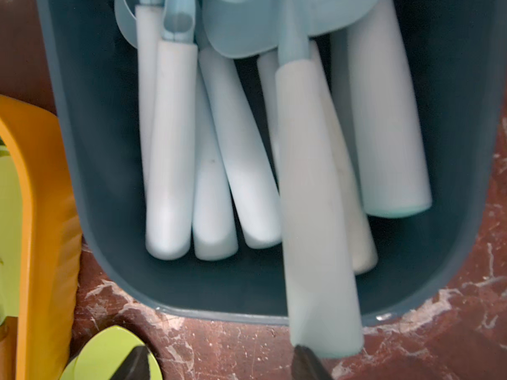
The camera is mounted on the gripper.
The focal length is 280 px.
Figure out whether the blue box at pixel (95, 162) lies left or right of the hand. Left
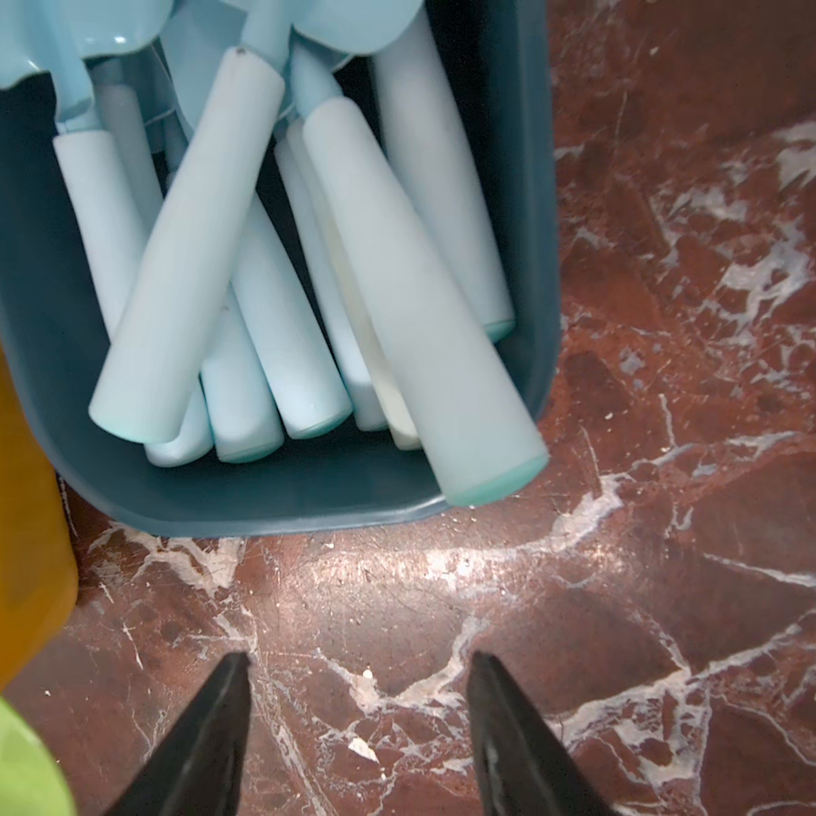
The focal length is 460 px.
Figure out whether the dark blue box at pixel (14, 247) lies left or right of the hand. Left
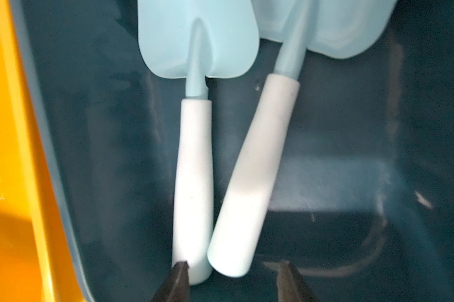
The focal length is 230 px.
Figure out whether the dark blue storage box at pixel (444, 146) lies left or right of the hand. Right
